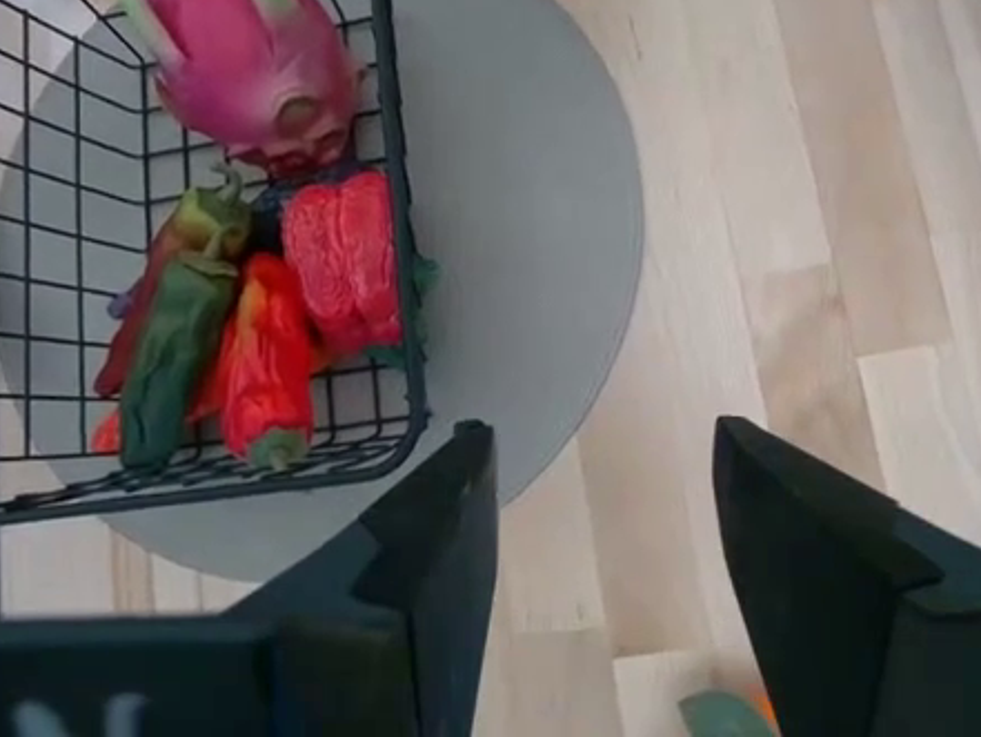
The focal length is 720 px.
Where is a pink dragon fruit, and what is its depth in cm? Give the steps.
Location: (256, 72)
Edge pixels: (156, 73), (316, 0)
Apparent size = sqrt((316 - 156)^2 + (73 - 0)^2) = 176 px
True size: about 8.0 cm
Depth = focal length * true size / apparent size = 720 * 8.0 / 176 = 32.7 cm
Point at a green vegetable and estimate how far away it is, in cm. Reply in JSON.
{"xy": [192, 301], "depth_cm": 31.6}
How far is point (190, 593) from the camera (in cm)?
37.7
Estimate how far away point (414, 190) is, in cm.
39.4
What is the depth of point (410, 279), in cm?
26.1
